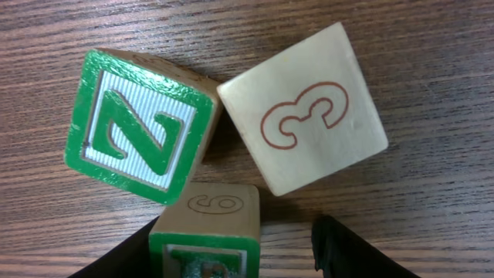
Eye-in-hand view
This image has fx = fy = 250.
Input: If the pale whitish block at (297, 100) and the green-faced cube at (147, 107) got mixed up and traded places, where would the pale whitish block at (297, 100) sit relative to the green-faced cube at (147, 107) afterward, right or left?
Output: left
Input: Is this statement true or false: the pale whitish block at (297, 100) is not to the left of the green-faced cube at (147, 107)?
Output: true
